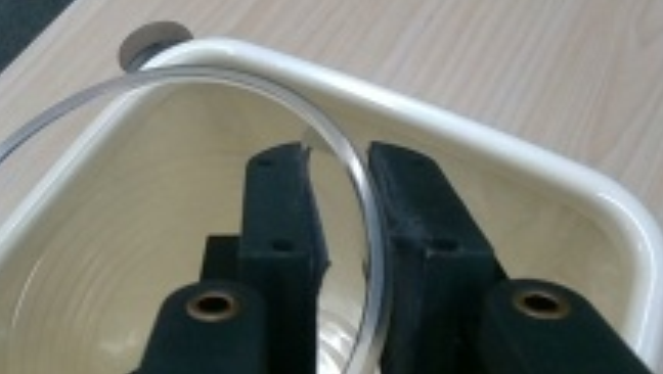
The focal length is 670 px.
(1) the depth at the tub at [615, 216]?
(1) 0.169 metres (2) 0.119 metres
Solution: (1) 0.169 metres
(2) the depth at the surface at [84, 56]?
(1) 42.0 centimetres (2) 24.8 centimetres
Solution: (1) 42.0 centimetres
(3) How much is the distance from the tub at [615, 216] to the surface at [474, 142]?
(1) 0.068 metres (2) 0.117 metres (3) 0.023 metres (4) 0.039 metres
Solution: (4) 0.039 metres
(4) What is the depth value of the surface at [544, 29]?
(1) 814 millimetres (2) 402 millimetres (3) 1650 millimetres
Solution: (2) 402 millimetres
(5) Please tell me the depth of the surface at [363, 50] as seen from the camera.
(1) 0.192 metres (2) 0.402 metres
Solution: (2) 0.402 metres
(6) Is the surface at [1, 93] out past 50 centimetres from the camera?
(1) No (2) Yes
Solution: (1) No
